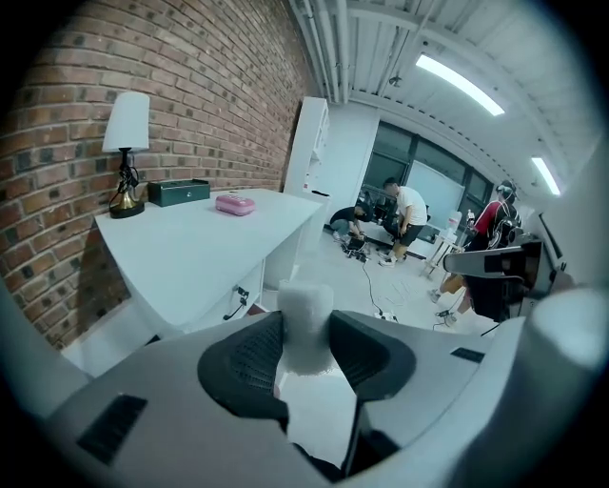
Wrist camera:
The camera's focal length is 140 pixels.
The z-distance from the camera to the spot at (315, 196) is 6 ft.
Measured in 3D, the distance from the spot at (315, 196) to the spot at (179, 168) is 5 ft.
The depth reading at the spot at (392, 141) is 9 ft.
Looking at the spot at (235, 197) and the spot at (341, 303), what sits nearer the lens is the spot at (235, 197).
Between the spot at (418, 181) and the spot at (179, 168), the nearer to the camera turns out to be the spot at (179, 168).
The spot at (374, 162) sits 10 ft from the camera.
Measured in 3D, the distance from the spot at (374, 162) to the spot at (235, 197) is 12 ft.
